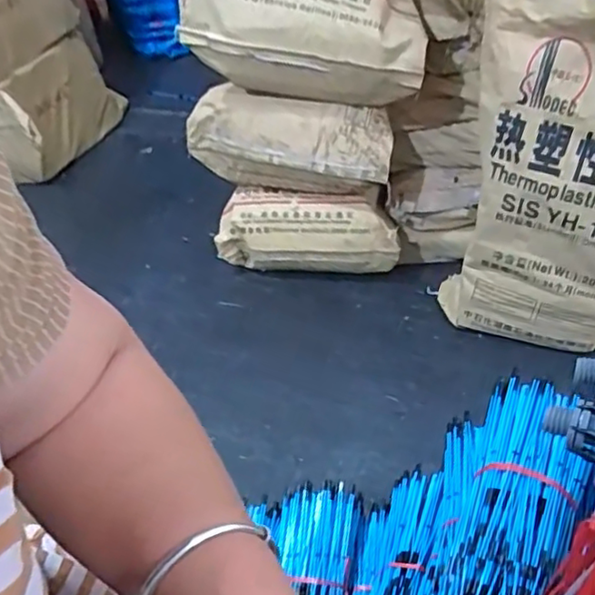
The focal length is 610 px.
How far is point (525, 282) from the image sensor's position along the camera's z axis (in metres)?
1.359

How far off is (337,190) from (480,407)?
69.3 centimetres

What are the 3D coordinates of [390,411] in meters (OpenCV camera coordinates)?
(0.210, 0.257, 1.348)

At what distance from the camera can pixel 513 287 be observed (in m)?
1.388

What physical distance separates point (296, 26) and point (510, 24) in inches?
20.04

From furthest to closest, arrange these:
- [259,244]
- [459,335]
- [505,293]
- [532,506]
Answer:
1. [259,244]
2. [459,335]
3. [505,293]
4. [532,506]

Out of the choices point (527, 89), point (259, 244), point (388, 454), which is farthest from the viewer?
point (259, 244)

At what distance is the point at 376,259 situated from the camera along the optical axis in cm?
172.0

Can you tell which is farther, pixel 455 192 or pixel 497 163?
pixel 455 192

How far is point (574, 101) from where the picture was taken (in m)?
1.116

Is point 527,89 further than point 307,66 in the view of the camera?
No

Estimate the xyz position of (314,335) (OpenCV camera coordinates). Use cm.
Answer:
(5.1, 10.7, 165.8)

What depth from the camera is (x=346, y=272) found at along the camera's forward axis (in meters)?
1.784

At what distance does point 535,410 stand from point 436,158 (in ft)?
3.635

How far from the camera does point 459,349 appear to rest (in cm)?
154.4

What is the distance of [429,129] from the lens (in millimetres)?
1644

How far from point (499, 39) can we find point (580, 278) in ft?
1.651

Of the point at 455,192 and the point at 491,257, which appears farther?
the point at 455,192

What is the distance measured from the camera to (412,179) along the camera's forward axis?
172.7 centimetres

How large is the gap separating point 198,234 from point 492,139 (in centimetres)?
110.5

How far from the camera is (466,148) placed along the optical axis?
1629mm

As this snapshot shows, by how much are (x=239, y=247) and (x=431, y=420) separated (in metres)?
0.795

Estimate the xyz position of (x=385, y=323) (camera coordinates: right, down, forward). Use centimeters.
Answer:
(24.1, 7.4, 164.5)
